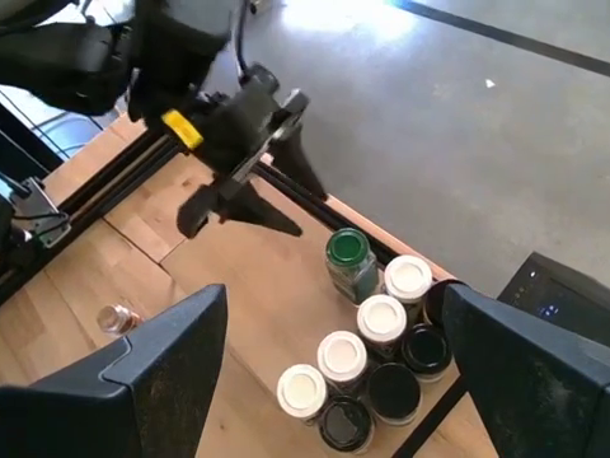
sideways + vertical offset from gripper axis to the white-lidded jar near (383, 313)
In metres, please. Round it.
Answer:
0.07 metres to the right and 0.15 metres down
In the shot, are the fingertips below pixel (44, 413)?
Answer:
No
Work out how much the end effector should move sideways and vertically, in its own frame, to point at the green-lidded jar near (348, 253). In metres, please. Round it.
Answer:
0.04 metres to the right and 0.11 metres down
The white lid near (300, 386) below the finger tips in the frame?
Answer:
Yes
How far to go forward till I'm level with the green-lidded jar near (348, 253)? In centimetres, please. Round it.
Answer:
About 29 centimetres
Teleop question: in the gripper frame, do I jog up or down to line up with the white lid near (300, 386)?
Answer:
Down
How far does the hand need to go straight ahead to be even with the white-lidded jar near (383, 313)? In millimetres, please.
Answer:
About 233 millimetres
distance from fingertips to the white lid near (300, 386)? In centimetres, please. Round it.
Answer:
About 28 centimetres
